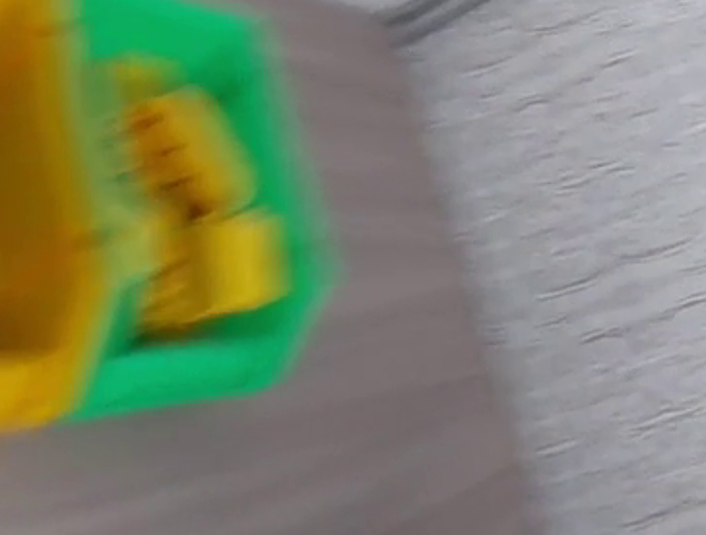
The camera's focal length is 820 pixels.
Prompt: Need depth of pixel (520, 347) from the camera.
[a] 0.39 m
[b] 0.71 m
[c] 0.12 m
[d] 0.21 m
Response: b

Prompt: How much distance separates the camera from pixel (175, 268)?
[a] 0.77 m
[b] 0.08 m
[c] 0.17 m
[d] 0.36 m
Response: d

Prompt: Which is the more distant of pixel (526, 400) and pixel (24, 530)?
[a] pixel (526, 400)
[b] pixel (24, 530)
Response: a

